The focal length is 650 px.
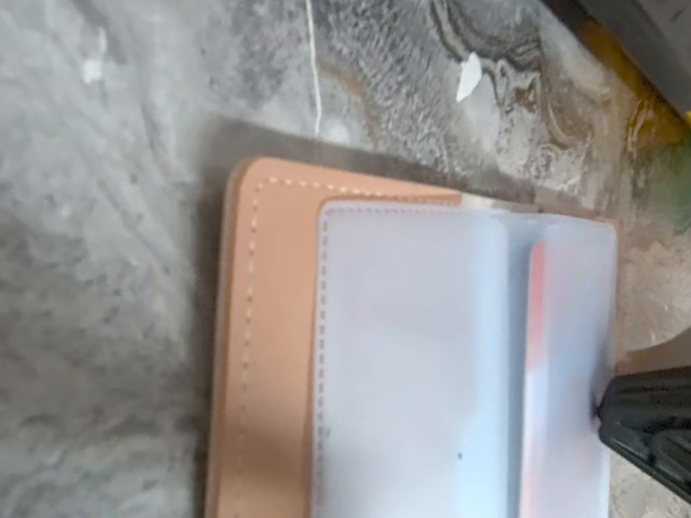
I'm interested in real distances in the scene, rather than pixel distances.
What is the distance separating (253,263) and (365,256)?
2.4cm

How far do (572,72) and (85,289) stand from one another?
0.154 meters

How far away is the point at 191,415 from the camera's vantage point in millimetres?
92

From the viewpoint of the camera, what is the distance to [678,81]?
0.165 metres

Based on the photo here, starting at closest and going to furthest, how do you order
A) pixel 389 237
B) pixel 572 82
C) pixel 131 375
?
1. pixel 131 375
2. pixel 389 237
3. pixel 572 82

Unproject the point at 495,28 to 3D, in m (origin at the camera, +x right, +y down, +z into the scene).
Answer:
(0.035, -0.050, 0.153)

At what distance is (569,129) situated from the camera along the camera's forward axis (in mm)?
186

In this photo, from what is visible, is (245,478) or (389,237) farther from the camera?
(389,237)

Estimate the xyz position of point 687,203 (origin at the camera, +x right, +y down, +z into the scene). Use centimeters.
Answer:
(15.2, -2.2, 28.5)

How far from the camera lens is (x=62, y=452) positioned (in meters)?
0.078

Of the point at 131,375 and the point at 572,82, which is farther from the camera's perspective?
the point at 572,82

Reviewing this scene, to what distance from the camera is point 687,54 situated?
0.156 m

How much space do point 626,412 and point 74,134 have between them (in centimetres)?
15.3

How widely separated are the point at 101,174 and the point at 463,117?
87mm

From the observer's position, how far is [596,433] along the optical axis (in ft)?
0.604

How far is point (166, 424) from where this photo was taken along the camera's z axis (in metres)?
0.089

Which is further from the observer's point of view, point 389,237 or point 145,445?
point 389,237

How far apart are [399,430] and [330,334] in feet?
0.081

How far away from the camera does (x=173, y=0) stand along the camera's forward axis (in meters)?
0.088

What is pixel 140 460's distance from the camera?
0.282 feet

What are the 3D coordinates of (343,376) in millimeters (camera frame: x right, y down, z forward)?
(0, 18, 107)

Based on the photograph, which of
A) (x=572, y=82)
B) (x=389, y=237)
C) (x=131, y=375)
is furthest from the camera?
(x=572, y=82)

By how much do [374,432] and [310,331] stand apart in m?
0.023
